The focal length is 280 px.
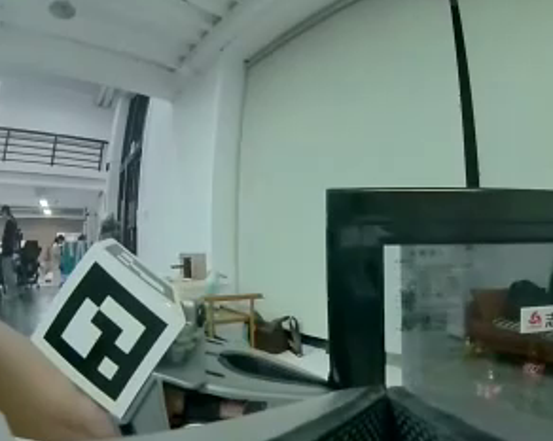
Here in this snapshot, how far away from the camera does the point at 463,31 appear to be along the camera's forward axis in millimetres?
998

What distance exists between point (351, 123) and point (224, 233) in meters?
1.216

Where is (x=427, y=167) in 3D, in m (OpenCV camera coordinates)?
(0.619, -0.241, 1.095)

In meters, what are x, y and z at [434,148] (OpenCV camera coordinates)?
(0.642, -0.323, 1.071)

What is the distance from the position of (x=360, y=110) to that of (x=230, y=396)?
148.0cm

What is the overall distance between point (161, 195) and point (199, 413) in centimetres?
313.5

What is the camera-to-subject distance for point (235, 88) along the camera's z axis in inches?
90.36

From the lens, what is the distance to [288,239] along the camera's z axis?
1.771 meters

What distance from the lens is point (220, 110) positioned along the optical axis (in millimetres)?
2235

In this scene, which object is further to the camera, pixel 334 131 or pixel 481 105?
pixel 334 131

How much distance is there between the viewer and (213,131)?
2.225m

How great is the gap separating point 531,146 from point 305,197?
3.887 feet

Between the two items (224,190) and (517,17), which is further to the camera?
(224,190)

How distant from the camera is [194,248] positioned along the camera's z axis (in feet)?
7.762

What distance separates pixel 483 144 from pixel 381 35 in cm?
85.6

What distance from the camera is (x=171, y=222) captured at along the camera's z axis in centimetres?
279.3

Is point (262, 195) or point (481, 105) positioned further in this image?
point (262, 195)

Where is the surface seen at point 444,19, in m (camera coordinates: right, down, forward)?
(0.695, -0.990, 1.060)

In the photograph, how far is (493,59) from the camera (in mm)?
889

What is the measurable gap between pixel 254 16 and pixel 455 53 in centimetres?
147.3

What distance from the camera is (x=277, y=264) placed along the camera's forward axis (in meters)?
1.846

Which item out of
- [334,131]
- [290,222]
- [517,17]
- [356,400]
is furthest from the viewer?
[290,222]

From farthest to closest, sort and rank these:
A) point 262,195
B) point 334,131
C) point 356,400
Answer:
point 262,195 → point 334,131 → point 356,400
